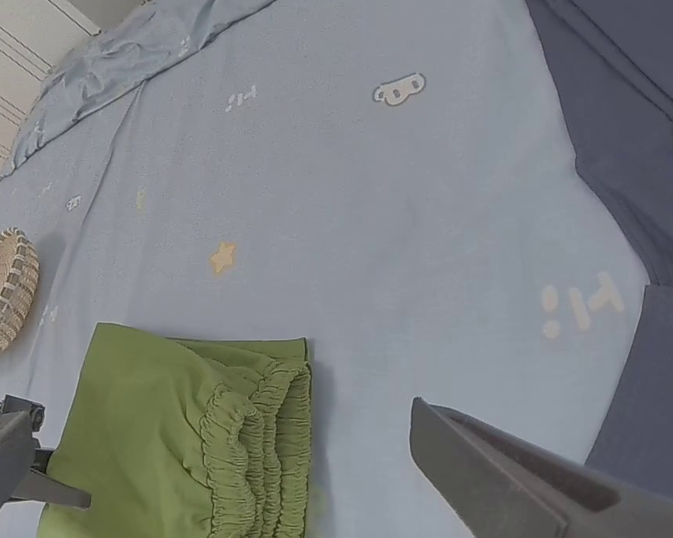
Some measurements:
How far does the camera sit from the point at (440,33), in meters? 0.38 m.
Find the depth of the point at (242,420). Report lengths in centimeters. 25 cm.
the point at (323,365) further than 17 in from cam No.
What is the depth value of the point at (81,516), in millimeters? 258 mm.
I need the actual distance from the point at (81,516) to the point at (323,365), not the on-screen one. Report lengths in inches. 9 in.
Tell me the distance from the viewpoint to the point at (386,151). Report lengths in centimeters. 36 cm.
